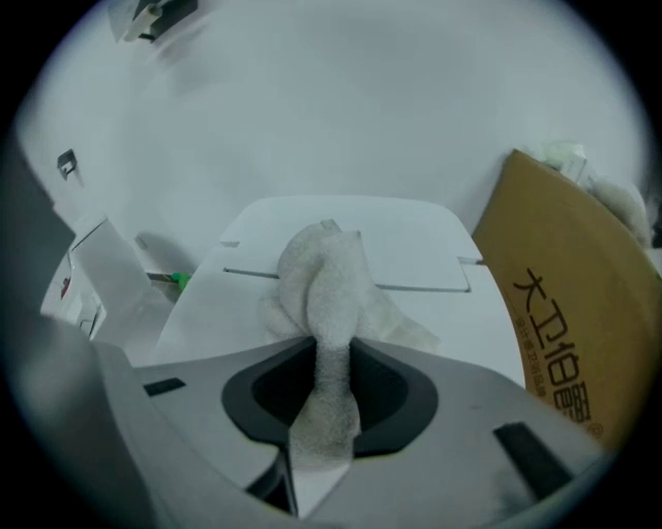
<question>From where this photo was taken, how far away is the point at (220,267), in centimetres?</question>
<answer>17.8 cm</answer>
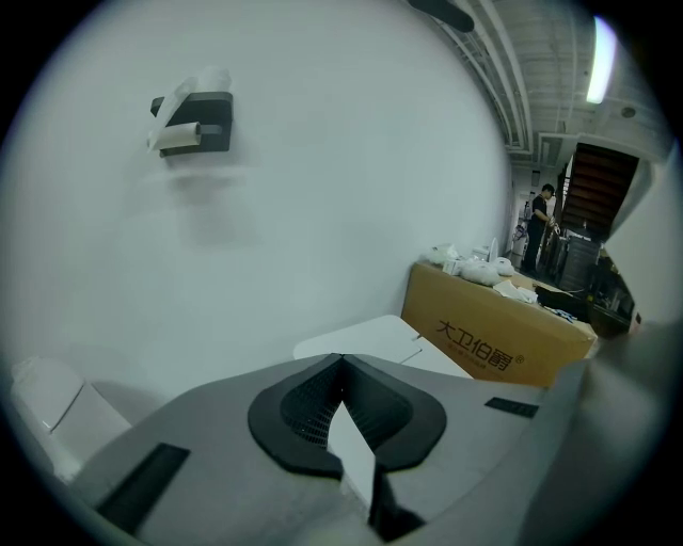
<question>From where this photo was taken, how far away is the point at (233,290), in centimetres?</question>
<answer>39.5 cm</answer>
